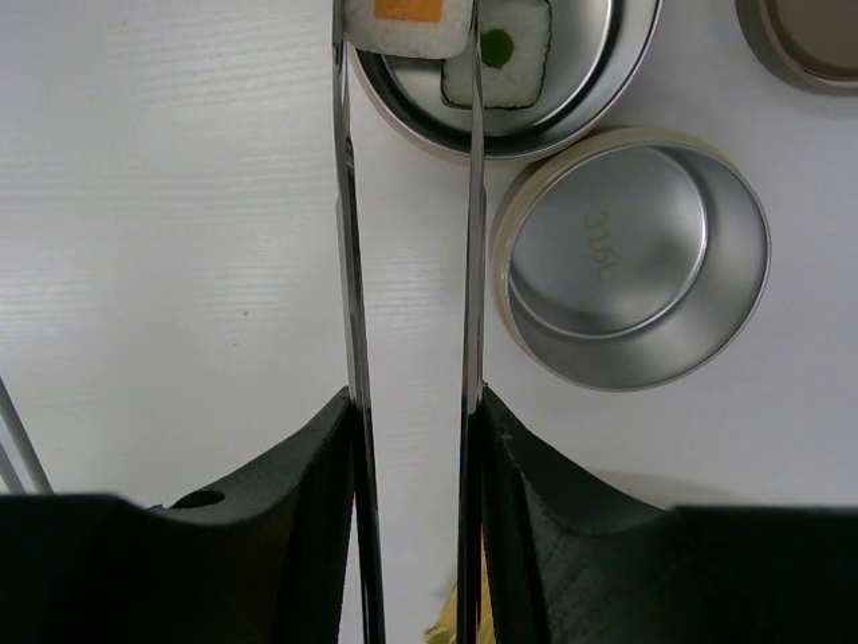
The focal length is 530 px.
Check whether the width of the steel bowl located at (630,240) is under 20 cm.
Yes.
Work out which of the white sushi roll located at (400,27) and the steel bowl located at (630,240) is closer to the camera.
Looking at the white sushi roll located at (400,27) and the steel bowl located at (630,240), the camera sits closer to the white sushi roll.
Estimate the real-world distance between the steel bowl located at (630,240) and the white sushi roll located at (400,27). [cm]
The white sushi roll located at (400,27) lies at a distance from the steel bowl located at (630,240) of about 15.4 cm.
